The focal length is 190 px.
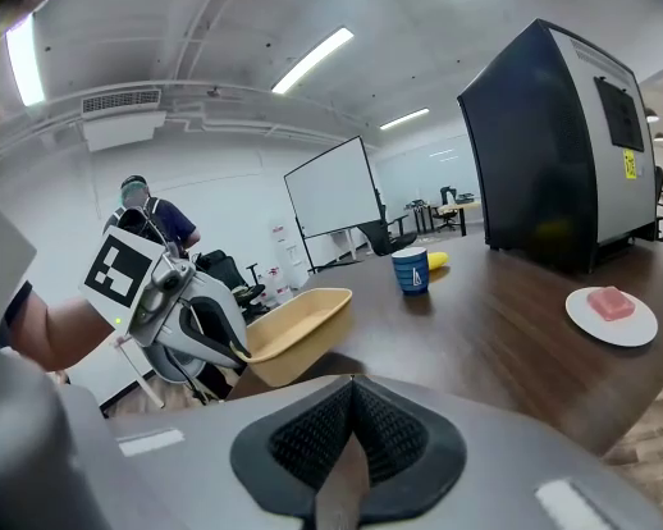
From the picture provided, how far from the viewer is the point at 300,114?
3500 millimetres

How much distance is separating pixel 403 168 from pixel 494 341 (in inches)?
212.81

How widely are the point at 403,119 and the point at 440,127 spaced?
942 millimetres

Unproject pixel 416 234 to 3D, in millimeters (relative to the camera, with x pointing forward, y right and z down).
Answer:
(2713, 1267, -463)

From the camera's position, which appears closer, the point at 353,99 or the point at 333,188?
the point at 333,188

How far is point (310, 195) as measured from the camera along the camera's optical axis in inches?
95.65

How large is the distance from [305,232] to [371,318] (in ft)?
8.035

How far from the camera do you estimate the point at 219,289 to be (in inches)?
8.58

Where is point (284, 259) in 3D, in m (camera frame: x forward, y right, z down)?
(3.406, -0.825, -0.103)

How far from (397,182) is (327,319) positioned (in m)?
5.409

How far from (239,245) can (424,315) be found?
10.292 ft

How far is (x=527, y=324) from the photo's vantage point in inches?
7.64

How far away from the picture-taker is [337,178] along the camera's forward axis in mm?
2135

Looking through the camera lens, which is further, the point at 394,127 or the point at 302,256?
the point at 394,127

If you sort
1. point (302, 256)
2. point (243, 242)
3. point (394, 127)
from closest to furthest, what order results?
point (243, 242), point (302, 256), point (394, 127)

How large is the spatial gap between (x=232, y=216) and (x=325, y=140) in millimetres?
2737

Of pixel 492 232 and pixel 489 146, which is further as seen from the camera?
pixel 492 232

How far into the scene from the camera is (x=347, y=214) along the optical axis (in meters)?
2.237

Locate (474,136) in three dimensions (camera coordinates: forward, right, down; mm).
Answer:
(432, 416, -398)

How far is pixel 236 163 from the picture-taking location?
2956 millimetres

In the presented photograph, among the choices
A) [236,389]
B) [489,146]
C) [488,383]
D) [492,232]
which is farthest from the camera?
[492,232]

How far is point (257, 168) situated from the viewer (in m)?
3.243

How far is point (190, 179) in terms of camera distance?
245.0cm
